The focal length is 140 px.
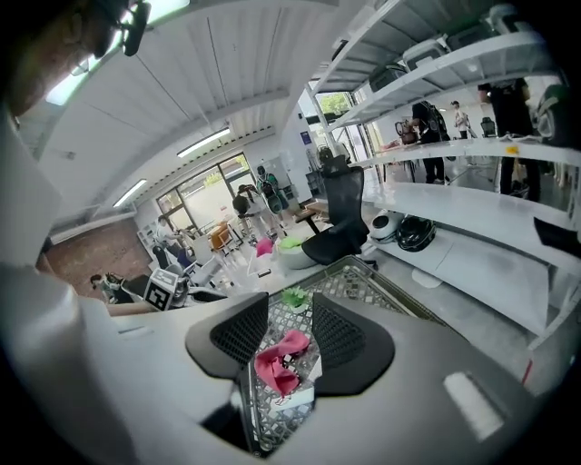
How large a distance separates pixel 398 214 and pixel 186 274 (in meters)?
2.481

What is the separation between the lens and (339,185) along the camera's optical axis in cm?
121.6

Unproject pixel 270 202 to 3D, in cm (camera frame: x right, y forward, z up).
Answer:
(-49.0, 309.6, 54.1)

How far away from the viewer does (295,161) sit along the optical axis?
413.7 centimetres

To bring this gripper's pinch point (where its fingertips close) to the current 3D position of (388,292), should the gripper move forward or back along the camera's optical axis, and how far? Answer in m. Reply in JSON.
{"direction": "forward", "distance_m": 0.295}

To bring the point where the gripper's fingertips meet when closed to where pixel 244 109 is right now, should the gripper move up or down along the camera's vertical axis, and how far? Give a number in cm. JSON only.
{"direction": "up", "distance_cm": 221.5}

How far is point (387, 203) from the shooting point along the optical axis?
1021mm

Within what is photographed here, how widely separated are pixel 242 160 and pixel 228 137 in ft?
2.950

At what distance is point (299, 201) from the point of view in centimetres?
417.2

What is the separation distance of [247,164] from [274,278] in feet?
12.225

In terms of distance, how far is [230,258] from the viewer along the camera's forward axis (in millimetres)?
2982

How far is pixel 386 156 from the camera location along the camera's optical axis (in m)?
0.798

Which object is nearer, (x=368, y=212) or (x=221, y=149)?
(x=368, y=212)

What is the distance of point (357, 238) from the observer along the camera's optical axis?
1.075 metres

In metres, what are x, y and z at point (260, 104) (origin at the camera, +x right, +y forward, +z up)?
(-0.585, 2.099, 2.336)

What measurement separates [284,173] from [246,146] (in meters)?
1.484

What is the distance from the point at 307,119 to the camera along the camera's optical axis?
4140 mm

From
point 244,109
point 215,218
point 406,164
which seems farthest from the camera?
point 215,218

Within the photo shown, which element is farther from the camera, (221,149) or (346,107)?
(346,107)

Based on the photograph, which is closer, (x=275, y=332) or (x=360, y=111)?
(x=275, y=332)

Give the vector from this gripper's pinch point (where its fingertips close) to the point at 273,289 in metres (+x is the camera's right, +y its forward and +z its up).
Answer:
(-0.213, 1.501, -0.724)

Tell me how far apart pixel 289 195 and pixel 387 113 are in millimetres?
3283

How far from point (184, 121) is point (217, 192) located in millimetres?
2517

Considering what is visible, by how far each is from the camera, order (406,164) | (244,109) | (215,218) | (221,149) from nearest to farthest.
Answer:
(244,109) < (406,164) < (221,149) < (215,218)

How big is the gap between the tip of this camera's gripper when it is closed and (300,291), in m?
0.402

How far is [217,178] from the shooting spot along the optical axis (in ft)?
12.936

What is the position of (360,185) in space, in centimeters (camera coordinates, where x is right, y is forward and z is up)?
(54.8, 99.7, 32.3)
